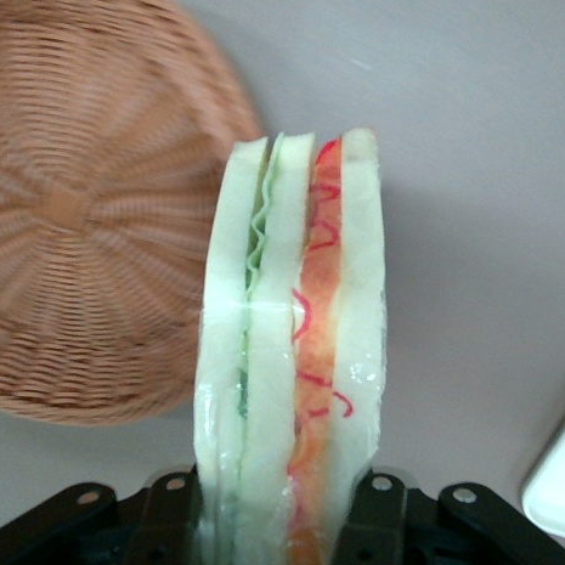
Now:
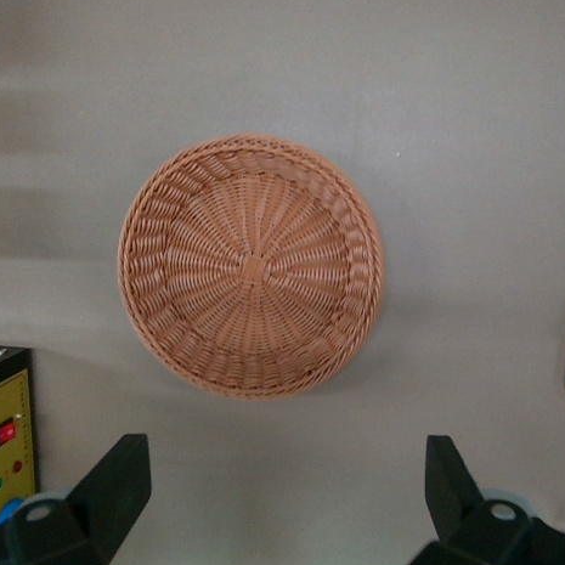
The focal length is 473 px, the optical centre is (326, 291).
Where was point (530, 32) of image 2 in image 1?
out of view
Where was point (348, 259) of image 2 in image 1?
hidden
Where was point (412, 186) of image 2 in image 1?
[371, 133]
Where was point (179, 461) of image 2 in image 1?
out of view
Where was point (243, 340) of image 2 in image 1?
[39, 315]
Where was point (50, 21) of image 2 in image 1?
out of view
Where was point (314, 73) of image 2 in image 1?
out of view
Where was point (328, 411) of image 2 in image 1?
[164, 442]
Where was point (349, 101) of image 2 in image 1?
out of view
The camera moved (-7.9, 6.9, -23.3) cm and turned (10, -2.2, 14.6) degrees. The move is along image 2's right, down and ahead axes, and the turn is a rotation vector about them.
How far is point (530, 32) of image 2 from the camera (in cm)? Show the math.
In image 1: out of view, so can't triangulate
Depth by eye ≈ 51.7 cm
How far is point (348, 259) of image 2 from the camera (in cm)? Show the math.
In image 1: hidden, so can't triangulate
Depth by eye ≈ 54.9 cm
